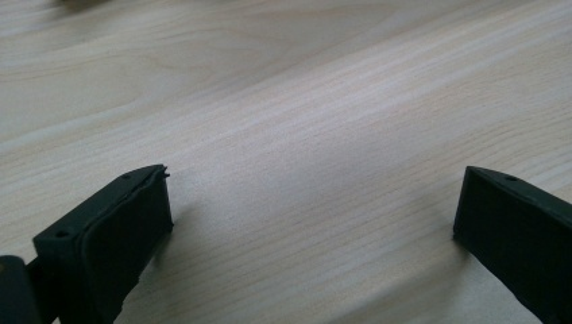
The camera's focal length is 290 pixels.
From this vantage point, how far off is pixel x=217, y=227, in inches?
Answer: 3.8 in
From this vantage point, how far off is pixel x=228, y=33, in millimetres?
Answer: 137 mm
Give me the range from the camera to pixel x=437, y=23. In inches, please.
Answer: 5.5 in
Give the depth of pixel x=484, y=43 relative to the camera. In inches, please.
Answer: 5.2 in
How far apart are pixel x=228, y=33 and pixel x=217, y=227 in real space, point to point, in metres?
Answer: 0.091 m
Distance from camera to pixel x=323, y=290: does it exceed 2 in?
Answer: Yes
